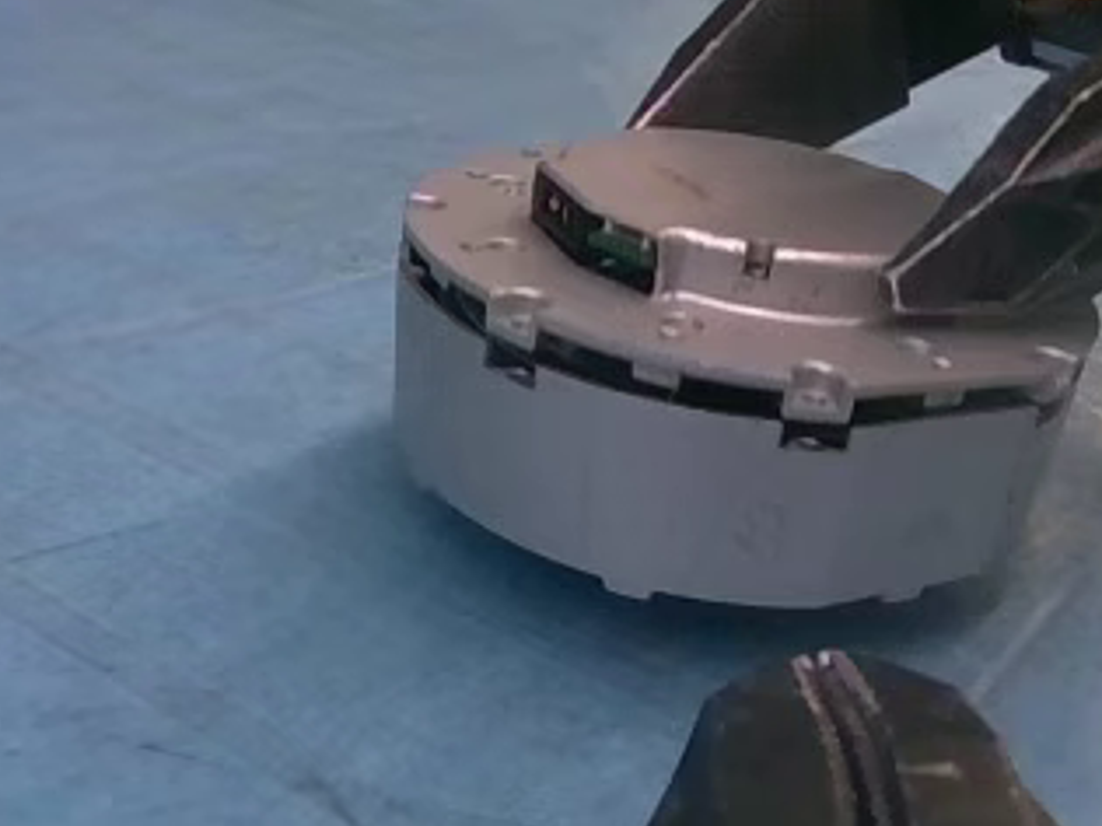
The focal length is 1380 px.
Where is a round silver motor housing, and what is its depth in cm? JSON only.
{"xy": [666, 386], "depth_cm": 14.8}
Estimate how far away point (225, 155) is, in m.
0.304
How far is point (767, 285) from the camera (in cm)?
15.6
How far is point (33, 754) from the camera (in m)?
0.142
